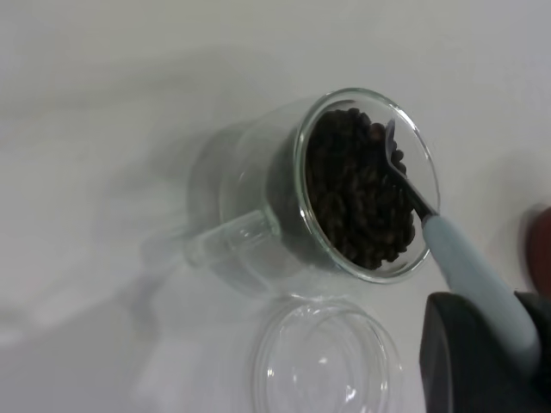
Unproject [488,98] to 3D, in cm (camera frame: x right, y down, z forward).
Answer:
(17.0, -9.4, 43.6)

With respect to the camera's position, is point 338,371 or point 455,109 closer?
point 338,371

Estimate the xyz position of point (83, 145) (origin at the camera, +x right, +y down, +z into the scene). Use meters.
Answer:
(-0.090, -0.030, 0.242)

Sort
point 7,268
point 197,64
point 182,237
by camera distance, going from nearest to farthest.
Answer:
point 7,268
point 182,237
point 197,64

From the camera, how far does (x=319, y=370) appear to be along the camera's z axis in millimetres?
290

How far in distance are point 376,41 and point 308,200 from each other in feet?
0.659

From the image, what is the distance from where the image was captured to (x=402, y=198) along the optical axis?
0.790 ft

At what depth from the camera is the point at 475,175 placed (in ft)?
1.328

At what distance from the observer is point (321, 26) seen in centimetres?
34.3

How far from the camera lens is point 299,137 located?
22.1 cm

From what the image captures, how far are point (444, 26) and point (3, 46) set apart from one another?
0.323m

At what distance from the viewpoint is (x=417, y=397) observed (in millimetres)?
326

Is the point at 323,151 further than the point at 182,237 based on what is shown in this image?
No

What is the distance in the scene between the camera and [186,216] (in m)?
0.264

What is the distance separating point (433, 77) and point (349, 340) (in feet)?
0.701

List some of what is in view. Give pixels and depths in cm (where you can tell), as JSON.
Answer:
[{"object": "coffee beans", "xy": [352, 198], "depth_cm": 23.1}, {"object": "blue spoon", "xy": [469, 270]}]

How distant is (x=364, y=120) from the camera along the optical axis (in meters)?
0.245

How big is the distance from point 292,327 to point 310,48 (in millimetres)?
173
